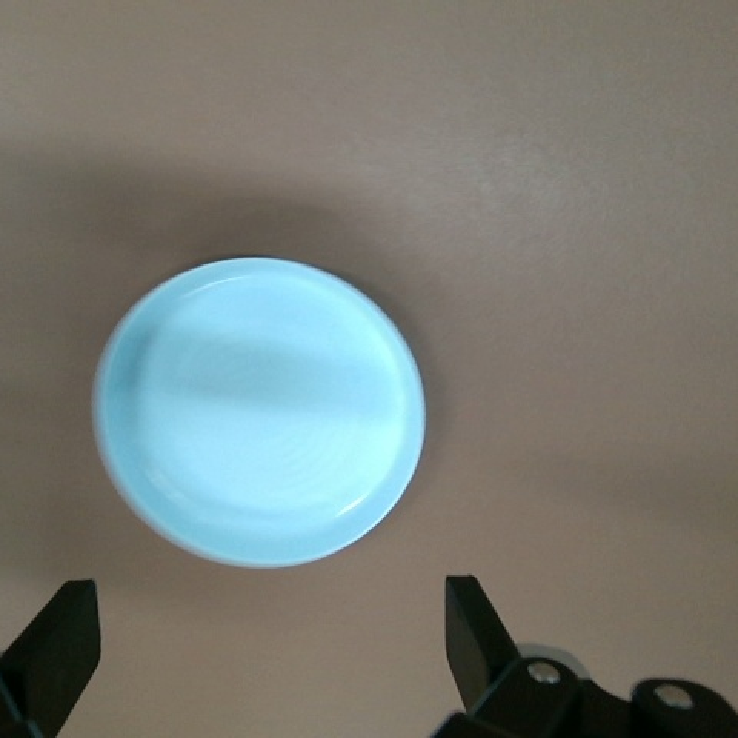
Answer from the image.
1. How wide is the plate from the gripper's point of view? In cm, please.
19.0 cm
